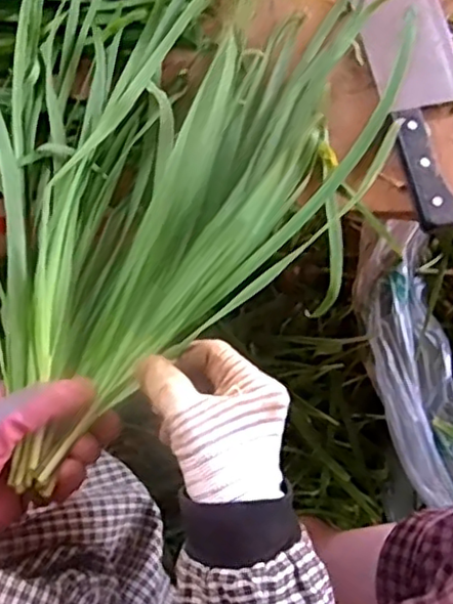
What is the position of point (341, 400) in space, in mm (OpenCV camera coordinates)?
(120, 103, 684)

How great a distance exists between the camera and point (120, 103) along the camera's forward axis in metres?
0.47

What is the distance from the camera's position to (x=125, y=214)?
1.530ft

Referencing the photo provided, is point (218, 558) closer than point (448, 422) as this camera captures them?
Yes

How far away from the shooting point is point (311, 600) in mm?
341

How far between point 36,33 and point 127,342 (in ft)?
0.82

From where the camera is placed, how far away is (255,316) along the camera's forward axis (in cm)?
71.1

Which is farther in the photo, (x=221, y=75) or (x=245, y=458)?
(x=221, y=75)

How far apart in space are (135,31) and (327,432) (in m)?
0.41

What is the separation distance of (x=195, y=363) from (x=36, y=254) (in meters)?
0.13

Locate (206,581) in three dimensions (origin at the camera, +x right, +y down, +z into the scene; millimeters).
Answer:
(-11, 147, 341)

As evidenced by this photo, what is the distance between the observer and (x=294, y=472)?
0.67 m

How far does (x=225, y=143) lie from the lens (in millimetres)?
486

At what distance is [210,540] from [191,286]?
16.2 cm

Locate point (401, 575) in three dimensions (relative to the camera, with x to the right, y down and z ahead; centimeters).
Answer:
(12.7, 20.0, 48.0)

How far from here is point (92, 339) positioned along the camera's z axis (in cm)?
42.4

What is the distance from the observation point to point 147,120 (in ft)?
1.60

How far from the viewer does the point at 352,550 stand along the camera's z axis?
1.784 feet

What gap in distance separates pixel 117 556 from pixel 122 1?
42.1 centimetres

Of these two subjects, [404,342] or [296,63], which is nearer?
[296,63]

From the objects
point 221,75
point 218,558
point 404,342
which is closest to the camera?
point 218,558

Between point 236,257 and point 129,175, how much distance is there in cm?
10.5

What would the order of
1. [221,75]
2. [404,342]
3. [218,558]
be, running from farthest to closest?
[404,342] > [221,75] > [218,558]
